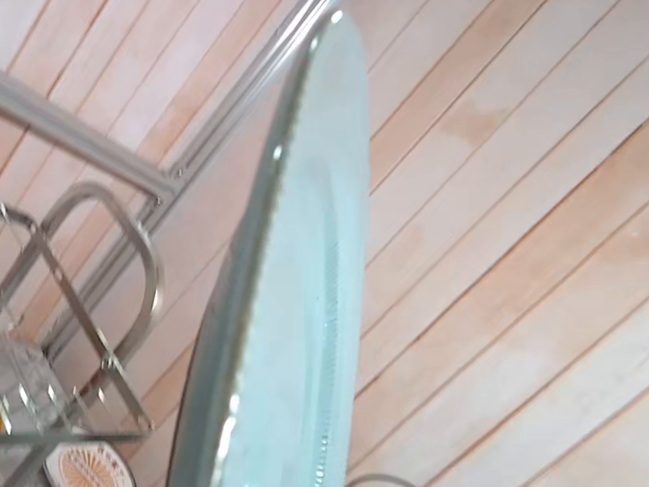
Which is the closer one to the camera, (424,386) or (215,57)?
(424,386)

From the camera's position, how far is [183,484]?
7.5 cm

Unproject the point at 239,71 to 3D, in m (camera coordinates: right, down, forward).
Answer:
(-0.147, -0.260, 0.925)

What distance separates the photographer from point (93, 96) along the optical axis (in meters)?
0.743

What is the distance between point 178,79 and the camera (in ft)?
2.761

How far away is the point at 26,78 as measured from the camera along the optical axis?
0.652 meters

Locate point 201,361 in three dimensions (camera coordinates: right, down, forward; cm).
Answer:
(-2.0, 1.8, 8.4)

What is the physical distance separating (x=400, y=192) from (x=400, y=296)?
0.140 metres

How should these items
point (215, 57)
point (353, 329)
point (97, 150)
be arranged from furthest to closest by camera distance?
point (215, 57) > point (97, 150) > point (353, 329)

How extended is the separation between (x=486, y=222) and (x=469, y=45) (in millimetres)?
236

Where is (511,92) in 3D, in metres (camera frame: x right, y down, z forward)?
(0.229, -0.176, 0.836)

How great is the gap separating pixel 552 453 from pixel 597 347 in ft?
0.422

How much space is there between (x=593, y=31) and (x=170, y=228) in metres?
0.636

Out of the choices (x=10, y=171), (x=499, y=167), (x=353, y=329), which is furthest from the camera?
(x=499, y=167)

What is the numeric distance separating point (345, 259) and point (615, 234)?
0.654 metres

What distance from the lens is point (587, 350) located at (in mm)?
739

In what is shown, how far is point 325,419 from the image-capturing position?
0.604ft

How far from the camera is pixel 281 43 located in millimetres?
917

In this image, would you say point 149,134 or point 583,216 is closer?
point 583,216

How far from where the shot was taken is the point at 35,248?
1.571 ft

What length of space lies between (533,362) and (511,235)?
15.4 centimetres

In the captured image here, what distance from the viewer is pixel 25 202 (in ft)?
2.464

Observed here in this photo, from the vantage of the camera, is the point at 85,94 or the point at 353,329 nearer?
the point at 353,329
